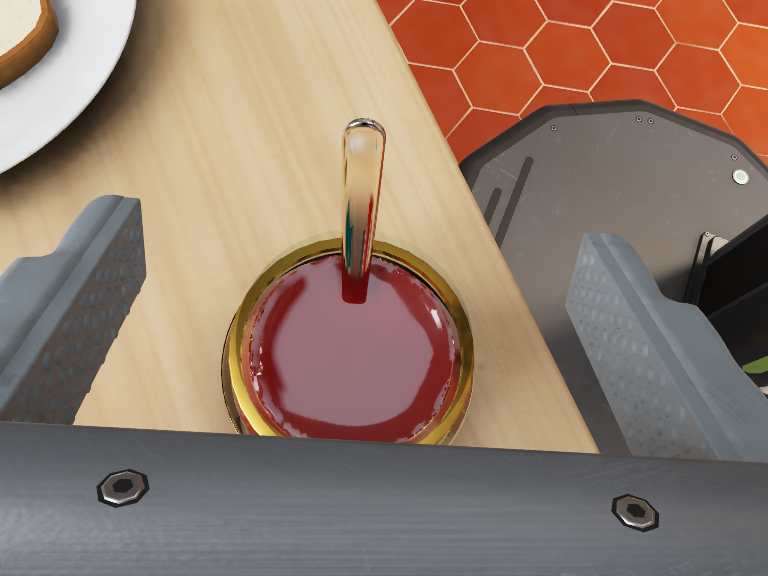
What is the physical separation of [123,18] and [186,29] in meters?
0.03

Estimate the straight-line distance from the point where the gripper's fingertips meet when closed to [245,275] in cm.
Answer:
12.5

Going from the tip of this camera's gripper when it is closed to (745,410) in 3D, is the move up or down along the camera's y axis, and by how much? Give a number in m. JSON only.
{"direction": "down", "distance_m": 0.026}

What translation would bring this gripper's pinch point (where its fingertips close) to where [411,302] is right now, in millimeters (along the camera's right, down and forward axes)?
(12, 12, 29)

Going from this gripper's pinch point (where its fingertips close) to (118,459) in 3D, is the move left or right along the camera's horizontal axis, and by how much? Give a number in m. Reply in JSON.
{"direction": "left", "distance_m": 0.022}

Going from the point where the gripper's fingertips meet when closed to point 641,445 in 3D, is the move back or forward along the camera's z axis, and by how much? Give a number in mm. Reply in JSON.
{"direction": "back", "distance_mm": 39}

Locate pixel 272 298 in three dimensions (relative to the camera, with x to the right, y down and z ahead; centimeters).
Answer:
(-2.9, 0.3, 18.7)

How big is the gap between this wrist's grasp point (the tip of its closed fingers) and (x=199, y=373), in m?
0.12

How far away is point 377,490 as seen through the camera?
7.2cm

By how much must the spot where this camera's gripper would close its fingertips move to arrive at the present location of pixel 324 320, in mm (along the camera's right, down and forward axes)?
(-11, 16, 25)

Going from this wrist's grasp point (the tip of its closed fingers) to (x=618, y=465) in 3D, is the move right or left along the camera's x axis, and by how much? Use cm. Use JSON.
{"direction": "right", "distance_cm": 3.0}

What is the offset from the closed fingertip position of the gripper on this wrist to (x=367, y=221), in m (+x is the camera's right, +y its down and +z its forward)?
(0.001, -0.008, 0.011)

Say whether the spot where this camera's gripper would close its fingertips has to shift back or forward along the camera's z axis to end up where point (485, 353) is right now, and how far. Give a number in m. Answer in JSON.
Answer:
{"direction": "forward", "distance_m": 0.114}

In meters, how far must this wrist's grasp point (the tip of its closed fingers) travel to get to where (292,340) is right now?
0.04

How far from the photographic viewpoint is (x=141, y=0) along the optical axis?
0.32 m

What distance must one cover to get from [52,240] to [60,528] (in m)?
0.24

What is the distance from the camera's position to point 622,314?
0.14 meters

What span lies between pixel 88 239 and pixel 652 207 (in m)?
0.84

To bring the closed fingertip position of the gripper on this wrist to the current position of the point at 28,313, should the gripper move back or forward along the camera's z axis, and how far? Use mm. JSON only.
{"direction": "back", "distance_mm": 51}

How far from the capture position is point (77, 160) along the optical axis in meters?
0.29
